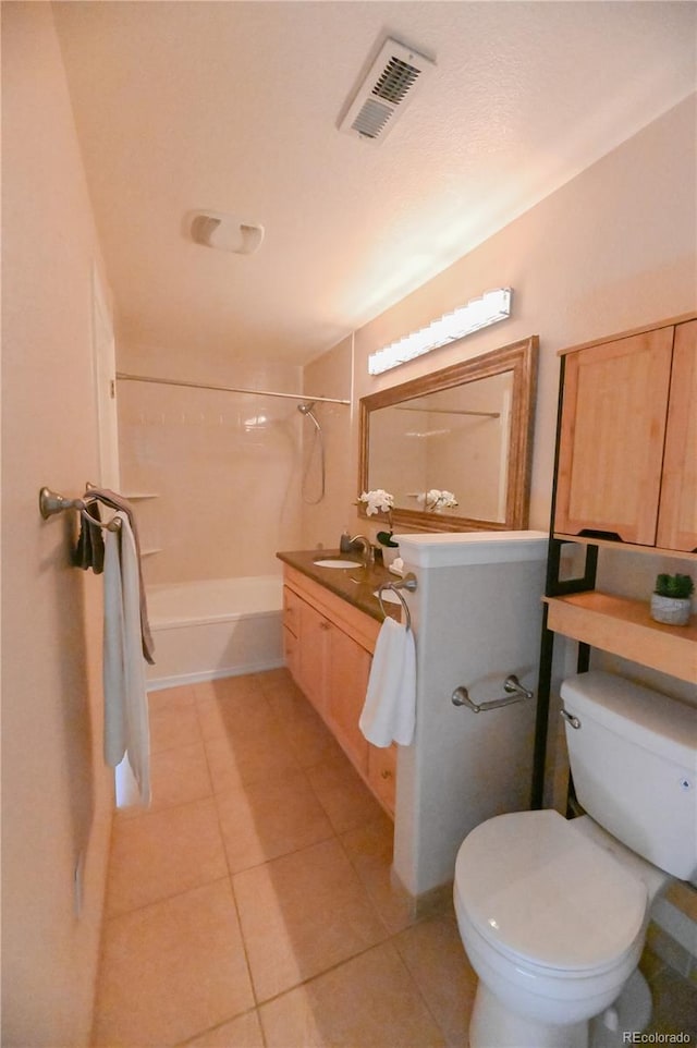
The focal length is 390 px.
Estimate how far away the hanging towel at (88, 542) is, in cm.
93.5
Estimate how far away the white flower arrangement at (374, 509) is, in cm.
218.2
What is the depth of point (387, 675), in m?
1.179
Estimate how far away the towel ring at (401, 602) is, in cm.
115.2
